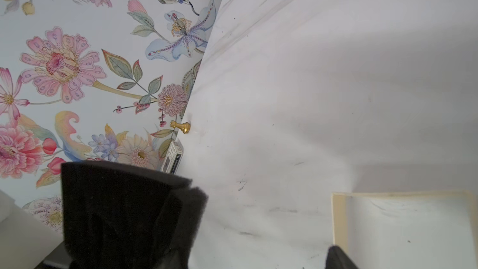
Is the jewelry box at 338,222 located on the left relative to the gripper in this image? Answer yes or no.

No

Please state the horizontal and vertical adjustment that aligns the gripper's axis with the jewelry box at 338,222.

Move 3.3 in to the right and 2.6 in down.

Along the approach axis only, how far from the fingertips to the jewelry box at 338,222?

I'd say 3.6 in.

